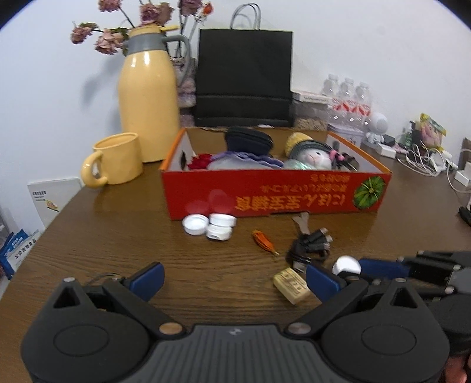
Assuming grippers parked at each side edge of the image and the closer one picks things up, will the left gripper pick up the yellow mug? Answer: yes
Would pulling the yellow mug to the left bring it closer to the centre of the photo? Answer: no
